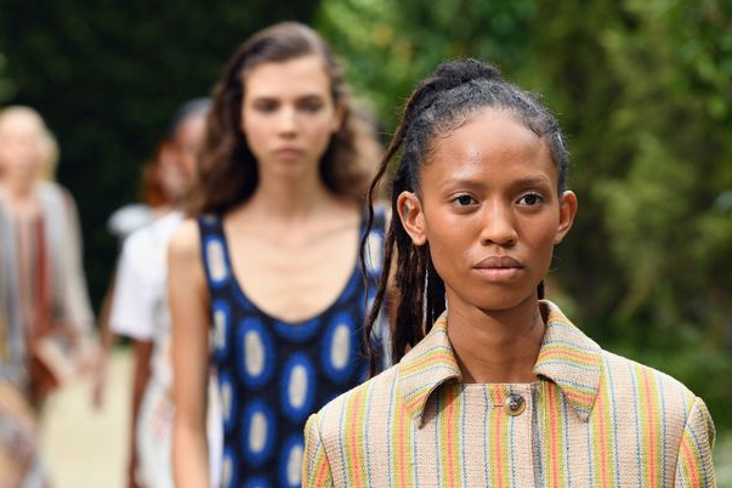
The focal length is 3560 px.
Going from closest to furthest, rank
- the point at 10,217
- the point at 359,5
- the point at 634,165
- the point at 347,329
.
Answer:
the point at 347,329
the point at 10,217
the point at 634,165
the point at 359,5

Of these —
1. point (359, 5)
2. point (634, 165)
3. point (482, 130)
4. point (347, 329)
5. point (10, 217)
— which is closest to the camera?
point (482, 130)

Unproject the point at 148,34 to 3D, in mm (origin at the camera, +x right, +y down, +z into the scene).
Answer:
(-1789, -1724, 29337)

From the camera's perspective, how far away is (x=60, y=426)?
23050mm

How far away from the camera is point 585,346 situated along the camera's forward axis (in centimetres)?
459

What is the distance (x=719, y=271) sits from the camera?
63.2 ft

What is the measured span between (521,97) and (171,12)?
24958 mm

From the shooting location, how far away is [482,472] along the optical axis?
4.48m

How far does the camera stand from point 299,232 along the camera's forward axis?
771 cm

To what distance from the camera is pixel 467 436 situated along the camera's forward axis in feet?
14.8

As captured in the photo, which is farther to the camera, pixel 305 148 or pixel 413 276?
pixel 305 148

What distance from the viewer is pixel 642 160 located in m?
20.2

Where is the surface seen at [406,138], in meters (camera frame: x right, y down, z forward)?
(0.06, -0.15, 5.01)

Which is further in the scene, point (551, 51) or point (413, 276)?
point (551, 51)

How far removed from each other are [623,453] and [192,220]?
133 inches

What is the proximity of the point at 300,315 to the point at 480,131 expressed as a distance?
2.93 metres

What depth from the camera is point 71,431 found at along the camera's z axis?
22.7 metres

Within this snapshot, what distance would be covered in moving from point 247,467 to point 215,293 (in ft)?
1.23

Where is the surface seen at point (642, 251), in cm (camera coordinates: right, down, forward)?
(160, 5, 2057)

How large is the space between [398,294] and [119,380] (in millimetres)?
21936

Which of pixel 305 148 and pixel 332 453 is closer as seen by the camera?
pixel 332 453

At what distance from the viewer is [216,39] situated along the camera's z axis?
97.5 ft

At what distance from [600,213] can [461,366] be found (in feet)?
69.1
